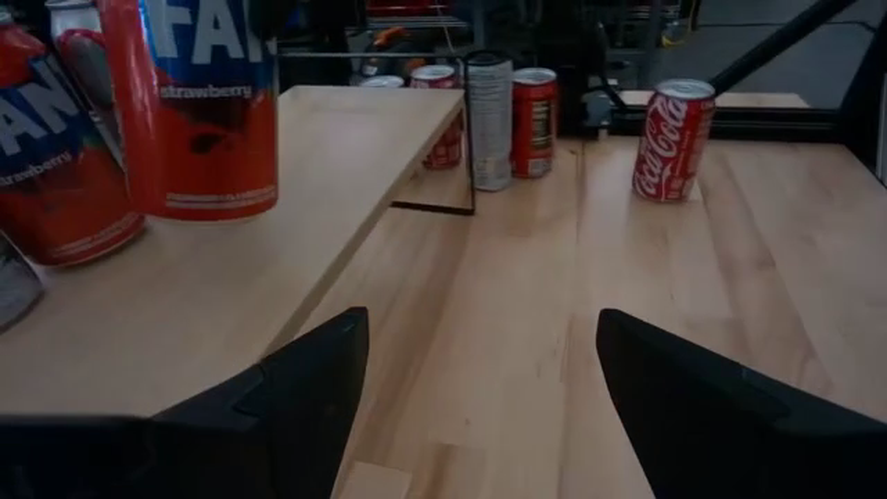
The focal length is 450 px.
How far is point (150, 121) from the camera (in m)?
0.18
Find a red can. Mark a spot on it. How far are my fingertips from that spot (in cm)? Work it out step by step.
Where the fingertips would meet: at (488, 332), depth ~ 11.0 cm
Red can: at (209, 103), depth ~ 17.7 cm
Ahead = object depth - fingertip depth = 17.7 - 11.0 = 6.7 cm
Right of the fingertips ~ -10.4 cm
Down from the fingertips ~ -7.9 cm
Total distance = sqrt(ahead**2 + right**2 + down**2) = sqrt(6.7**2 + (-10.4)**2 + (-7.9)**2) = 14.7 cm
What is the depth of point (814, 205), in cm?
48.5
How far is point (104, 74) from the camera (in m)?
0.24
